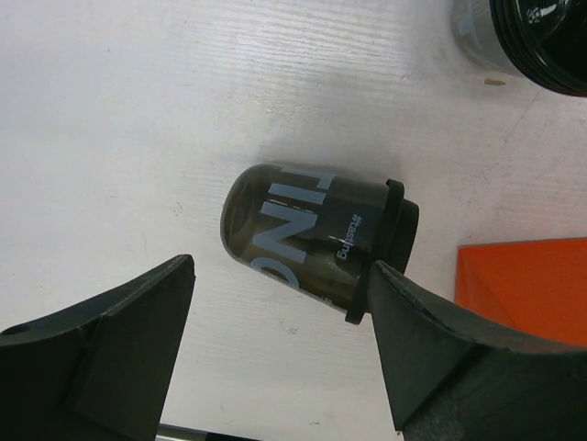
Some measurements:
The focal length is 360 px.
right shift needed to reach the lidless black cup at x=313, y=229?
Yes
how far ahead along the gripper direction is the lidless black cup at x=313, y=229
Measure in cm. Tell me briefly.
It's 3 cm.
